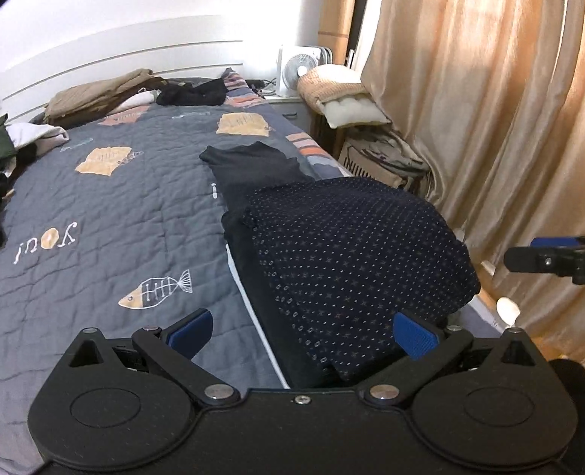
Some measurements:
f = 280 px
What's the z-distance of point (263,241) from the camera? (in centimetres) Close to 34.3 centimetres.
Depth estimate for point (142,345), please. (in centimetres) About 7.7 centimetres from the camera.
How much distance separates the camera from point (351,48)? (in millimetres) Around 1515 millimetres.
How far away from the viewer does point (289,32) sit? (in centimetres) Approximately 157.1 centimetres.
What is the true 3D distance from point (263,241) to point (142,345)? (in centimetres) I get 26.8 centimetres.
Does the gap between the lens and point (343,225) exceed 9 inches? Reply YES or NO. YES
